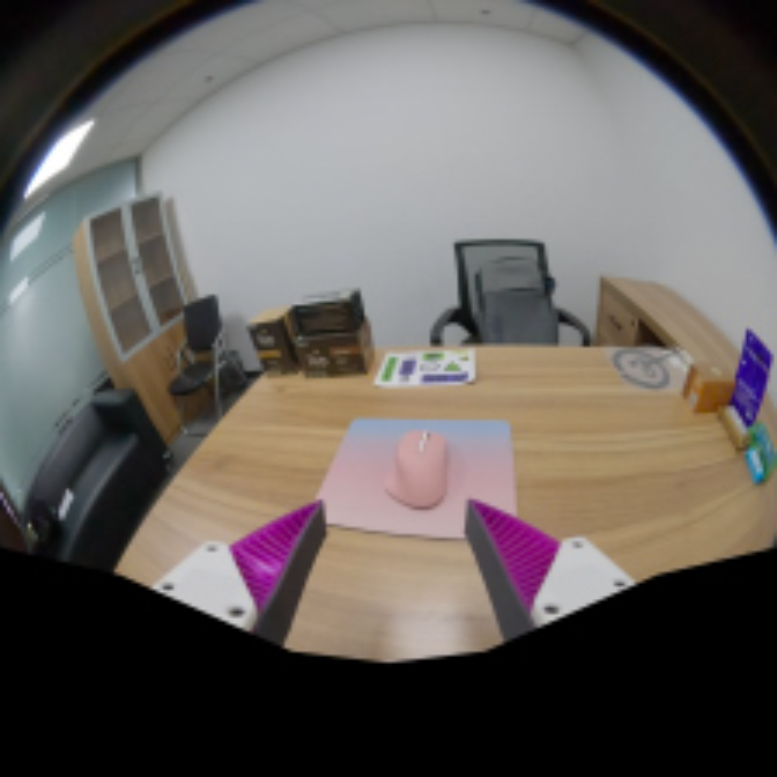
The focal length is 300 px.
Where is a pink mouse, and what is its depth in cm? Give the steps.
Location: (417, 476)
Endpoints: (393, 470), (445, 470)
Size in the image = 445 − 393 = 52 px
Actual size ≈ 6.6 cm
Depth = focal length × actual size ÷ size in the image = 300 × 6.6 ÷ 52 = 38.1 cm
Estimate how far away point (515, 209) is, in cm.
133.3
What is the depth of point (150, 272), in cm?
159.6
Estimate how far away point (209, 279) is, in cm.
199.3
